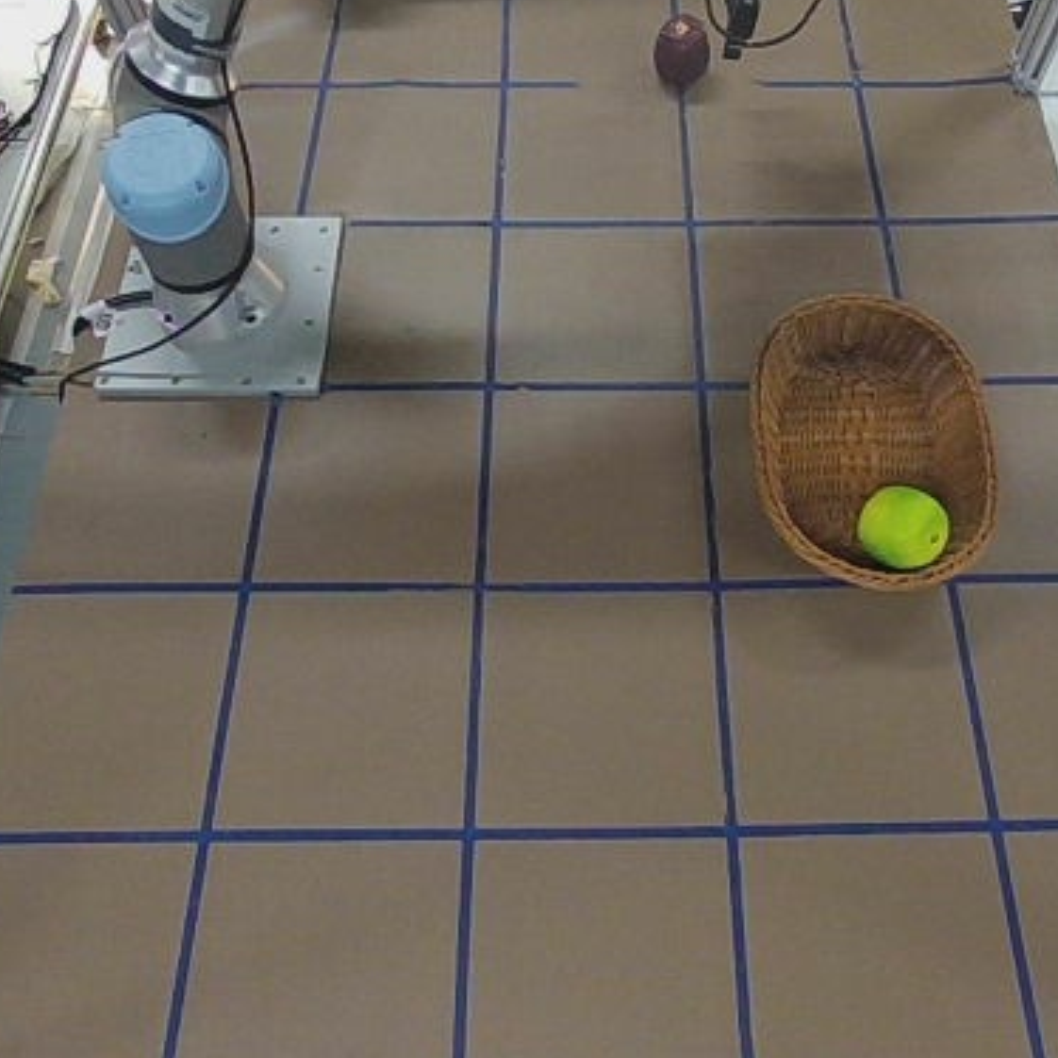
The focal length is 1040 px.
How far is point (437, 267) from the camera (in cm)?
126.7
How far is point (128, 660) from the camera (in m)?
1.029
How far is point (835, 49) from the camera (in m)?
1.453
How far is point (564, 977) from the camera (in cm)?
88.8
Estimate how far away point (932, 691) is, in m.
1.004
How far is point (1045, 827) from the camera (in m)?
0.945
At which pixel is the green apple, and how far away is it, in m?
(903, 527), 0.989 m
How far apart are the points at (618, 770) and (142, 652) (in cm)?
48.2
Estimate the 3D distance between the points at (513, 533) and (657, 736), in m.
0.254
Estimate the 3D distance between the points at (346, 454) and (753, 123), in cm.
69.6
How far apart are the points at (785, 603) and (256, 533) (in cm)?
55.2
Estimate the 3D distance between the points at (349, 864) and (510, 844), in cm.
14.5
